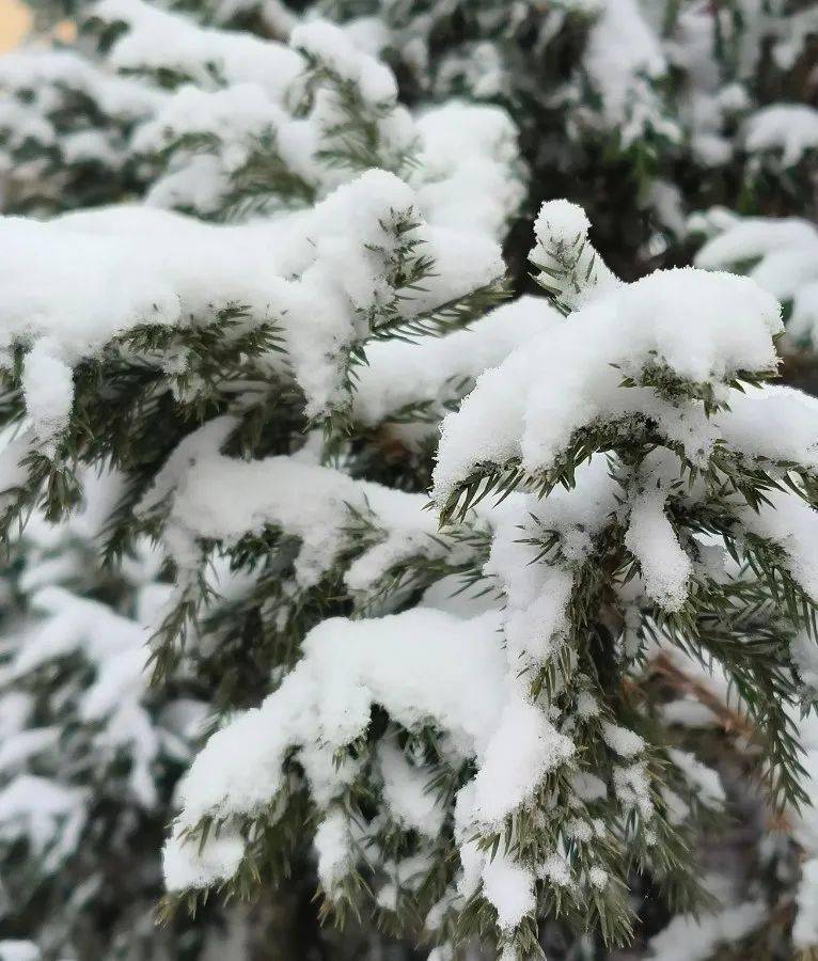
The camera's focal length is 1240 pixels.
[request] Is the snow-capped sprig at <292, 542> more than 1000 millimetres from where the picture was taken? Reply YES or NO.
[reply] NO
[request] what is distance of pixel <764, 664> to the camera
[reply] ~432 millimetres
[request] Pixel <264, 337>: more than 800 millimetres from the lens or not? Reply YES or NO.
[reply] NO
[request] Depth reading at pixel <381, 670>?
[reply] ~448 millimetres
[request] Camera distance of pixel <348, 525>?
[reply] ~498 millimetres
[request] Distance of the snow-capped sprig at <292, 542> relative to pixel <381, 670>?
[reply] ~86 millimetres
